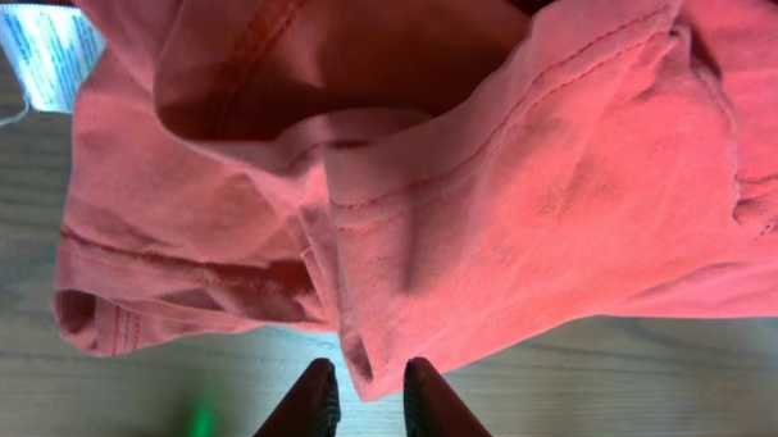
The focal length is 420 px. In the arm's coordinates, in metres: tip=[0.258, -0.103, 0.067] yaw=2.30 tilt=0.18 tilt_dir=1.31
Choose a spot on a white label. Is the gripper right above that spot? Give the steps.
White label: pixel (53, 44)
Going straight down, the gripper lands at: (350, 201)
Gap right in the image ≈ -0.085 m
Gap up in the image ≈ 0.058 m
Image right, in the arm's axes = (cos(yaw), sin(yaw)) = (cos(2.30), sin(2.30)) = (-0.666, 0.746)
Image up, in the arm's axes = (-sin(yaw), cos(yaw)) = (-0.746, -0.666)
Move = gap right · image right + gap up · image up = -0.085 · (-0.666, 0.746) + 0.058 · (-0.746, -0.666) = (0.013, -0.102) m
Goal = tip + move = (0.258, -0.103) + (0.013, -0.102) = (0.271, -0.205) m
Distance to move = √(0.013² + (-0.102)²) = 0.103 m
Lined up (within 0.02 m)? 0.103 ≥ 0.02, so no
